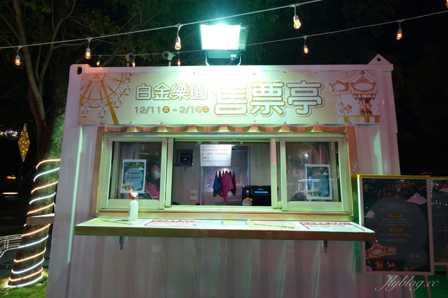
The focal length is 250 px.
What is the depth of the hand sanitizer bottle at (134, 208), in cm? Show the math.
Edges: (134, 192), (132, 221)
Actual span: about 23.9 cm
Span in pixels = sqrt((134 - 132)^2 + (221 - 192)^2) = 29 px
Depth = focal length * actual span / span in pixels = 250 * 23.9 / 29 = 206.0 cm
